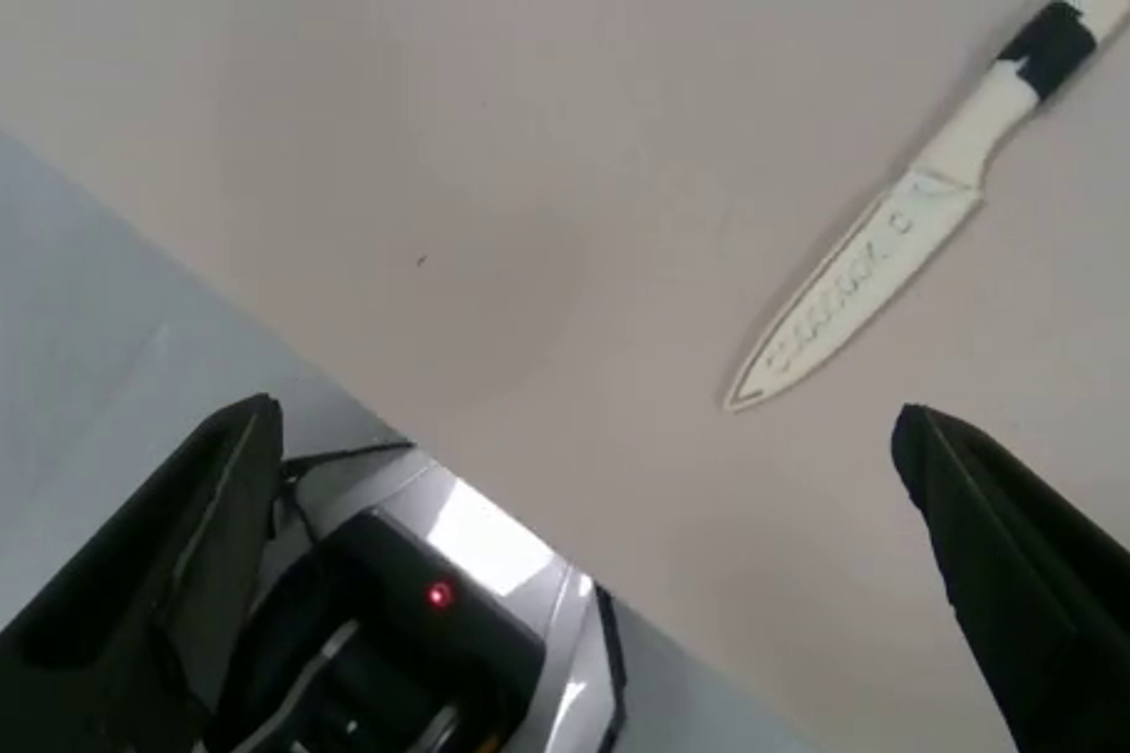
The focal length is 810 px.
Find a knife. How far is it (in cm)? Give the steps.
Position in the image: (920, 209)
Opposite edges: (901, 178), (958, 227)
Span in pixels = √((958 - 901)² + (227 - 178)²) = 75 px
Physical span ≈ 2.6 cm
Distance = focal length × physical span / span in pixels = 810 × 2.6 / 75 = 28.1 cm
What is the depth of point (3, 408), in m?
1.32
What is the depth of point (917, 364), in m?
0.28
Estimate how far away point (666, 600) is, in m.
0.29
